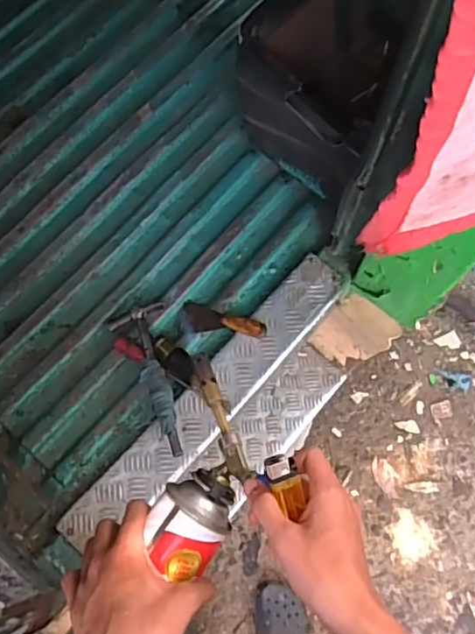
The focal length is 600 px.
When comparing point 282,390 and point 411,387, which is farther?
point 411,387

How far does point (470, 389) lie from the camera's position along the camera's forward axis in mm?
1399

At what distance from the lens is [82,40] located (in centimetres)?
110.8

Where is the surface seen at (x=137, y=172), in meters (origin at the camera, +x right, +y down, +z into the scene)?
(-0.176, -0.255, 1.048)

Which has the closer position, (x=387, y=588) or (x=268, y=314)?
(x=268, y=314)

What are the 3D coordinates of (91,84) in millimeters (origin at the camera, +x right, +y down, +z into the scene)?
(-268, -425, 1088)

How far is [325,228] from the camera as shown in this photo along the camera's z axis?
1.009m

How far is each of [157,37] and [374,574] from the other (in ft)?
3.819

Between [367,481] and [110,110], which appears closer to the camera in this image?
[110,110]

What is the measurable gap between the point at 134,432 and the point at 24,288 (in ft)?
0.990

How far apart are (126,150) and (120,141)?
22mm

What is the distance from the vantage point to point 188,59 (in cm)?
111.3

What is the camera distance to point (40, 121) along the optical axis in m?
1.066

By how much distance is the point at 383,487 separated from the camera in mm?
1330

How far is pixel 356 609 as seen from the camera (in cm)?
39.5

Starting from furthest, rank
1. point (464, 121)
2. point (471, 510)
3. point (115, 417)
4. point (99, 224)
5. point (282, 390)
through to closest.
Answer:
point (471, 510), point (282, 390), point (99, 224), point (115, 417), point (464, 121)

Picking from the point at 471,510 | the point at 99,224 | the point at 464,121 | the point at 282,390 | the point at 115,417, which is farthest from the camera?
the point at 471,510

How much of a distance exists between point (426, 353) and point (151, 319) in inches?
29.74

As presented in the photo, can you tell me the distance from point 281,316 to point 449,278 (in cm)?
27.3

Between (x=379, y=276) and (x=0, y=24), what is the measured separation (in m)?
0.879

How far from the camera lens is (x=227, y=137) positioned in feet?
3.494

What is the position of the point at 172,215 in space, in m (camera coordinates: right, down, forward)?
(-0.112, -0.174, 1.025)

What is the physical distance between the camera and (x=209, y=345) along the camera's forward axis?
95.0 centimetres
